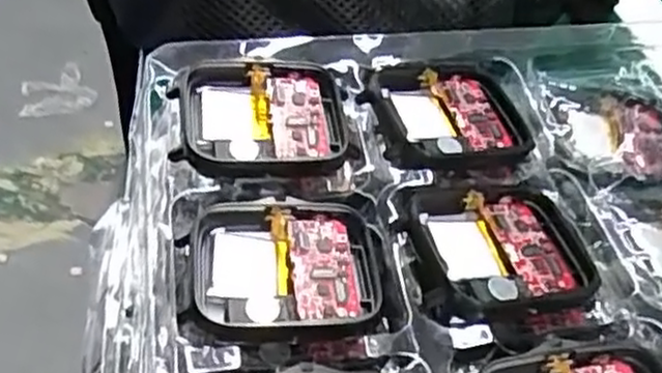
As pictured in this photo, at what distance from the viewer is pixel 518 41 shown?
253mm

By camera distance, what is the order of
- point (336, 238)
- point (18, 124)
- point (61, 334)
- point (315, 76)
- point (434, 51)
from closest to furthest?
point (336, 238) < point (315, 76) < point (434, 51) < point (61, 334) < point (18, 124)

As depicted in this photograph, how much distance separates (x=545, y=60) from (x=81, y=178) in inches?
45.68

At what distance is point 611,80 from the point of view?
0.248 meters

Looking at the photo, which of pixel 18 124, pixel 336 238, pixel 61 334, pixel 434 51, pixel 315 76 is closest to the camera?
pixel 336 238

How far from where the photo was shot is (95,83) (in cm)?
147.9

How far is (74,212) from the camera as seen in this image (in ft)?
4.121

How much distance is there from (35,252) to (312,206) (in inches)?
42.96

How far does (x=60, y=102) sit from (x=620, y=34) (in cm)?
132.9

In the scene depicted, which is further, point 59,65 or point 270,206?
point 59,65

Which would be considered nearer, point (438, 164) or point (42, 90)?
point (438, 164)

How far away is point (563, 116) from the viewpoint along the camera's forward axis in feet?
0.777

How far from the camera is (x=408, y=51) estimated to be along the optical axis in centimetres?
23.6

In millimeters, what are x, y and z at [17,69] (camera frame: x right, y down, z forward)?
(-603, -224, 1468)

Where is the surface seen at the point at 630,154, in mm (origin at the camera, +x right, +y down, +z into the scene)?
(90, -10, 227)

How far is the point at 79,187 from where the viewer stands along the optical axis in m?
1.285

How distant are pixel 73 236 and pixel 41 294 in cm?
12.1

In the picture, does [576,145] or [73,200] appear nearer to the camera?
[576,145]

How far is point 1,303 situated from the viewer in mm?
1120

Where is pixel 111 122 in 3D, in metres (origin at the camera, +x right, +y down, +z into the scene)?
(-0.400, -0.116, 1.387)

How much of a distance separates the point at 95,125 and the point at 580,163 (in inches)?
50.21

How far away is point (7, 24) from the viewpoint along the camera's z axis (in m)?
1.594

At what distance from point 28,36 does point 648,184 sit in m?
1.599
